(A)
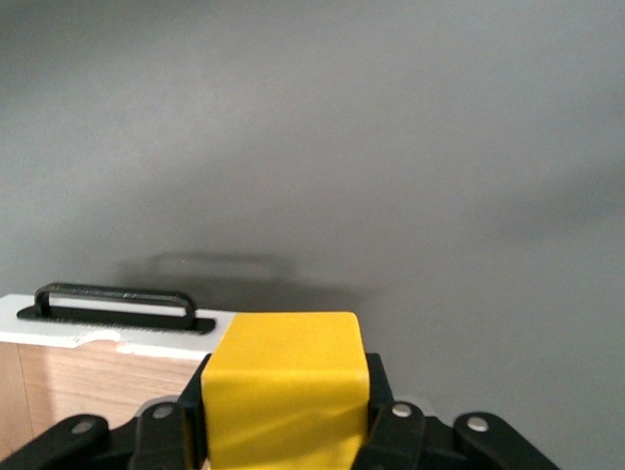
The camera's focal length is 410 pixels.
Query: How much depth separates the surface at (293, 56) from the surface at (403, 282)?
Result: 67 mm
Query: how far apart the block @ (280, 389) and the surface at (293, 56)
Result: 394 mm
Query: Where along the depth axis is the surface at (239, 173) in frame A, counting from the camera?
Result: 477 mm
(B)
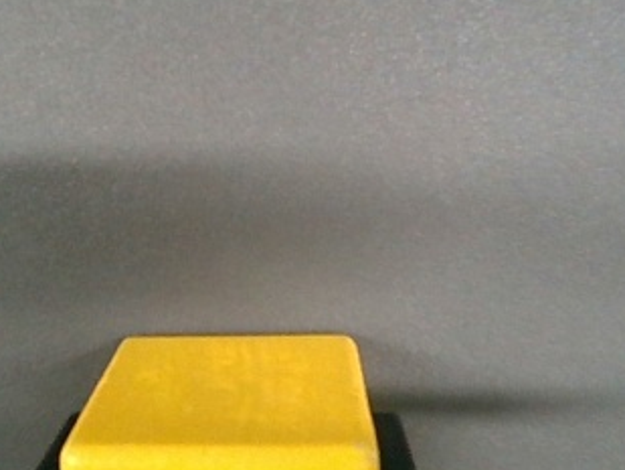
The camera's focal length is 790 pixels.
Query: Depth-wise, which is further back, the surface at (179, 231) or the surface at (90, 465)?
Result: the surface at (179, 231)
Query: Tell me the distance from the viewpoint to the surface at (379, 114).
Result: 155 mm
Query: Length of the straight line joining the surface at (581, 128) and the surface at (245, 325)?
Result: 78 mm
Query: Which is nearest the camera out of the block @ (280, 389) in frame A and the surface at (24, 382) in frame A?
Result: the block @ (280, 389) in frame A
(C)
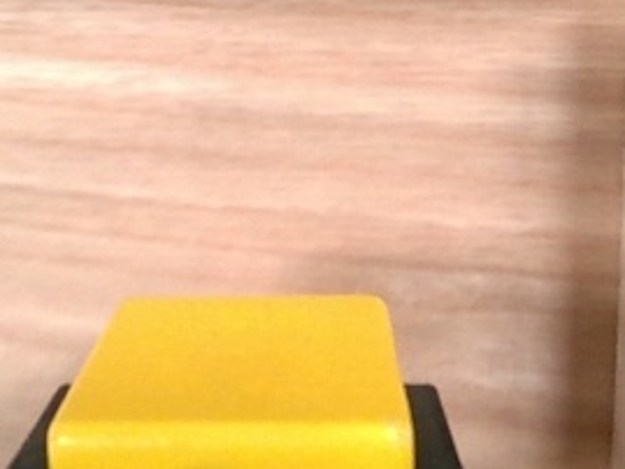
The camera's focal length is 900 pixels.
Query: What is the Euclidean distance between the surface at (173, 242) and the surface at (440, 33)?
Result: 84 mm
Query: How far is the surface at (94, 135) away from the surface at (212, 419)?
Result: 122 mm
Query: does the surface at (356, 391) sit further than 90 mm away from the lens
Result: yes
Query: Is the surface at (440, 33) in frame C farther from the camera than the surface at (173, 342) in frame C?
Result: yes
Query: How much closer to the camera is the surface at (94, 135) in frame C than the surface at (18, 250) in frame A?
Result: 314 mm
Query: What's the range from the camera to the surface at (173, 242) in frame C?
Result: 228 mm
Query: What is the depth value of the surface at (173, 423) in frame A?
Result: 112 mm
